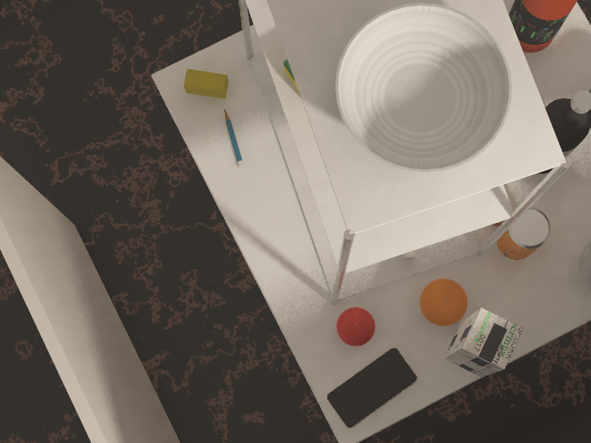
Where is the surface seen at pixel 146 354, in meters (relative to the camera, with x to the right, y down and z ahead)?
(-0.339, 0.304, 2.598)

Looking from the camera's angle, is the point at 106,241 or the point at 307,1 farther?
the point at 106,241

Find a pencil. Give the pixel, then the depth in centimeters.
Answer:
(233, 140), 192.8 centimeters

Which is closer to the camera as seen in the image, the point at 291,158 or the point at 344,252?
the point at 344,252

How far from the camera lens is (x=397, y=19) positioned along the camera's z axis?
1.274 m

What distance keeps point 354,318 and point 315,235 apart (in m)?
0.165

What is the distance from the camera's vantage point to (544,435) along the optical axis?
2290 mm

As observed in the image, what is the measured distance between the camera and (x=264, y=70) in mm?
1953

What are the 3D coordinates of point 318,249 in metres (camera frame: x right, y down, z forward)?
(0.037, 0.046, 1.895)

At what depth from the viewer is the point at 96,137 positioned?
8.839 ft

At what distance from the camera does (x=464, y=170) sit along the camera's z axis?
4.178 feet

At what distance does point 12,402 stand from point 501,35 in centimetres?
166.9

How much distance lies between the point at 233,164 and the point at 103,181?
82.1 centimetres

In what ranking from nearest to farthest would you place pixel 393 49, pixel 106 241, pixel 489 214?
pixel 393 49
pixel 489 214
pixel 106 241

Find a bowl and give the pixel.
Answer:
[423,87]

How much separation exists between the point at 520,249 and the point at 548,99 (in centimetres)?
30.3

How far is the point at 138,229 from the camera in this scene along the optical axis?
8.701 ft

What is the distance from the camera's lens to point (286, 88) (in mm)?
1620

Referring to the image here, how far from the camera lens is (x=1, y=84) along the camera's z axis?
2720 mm
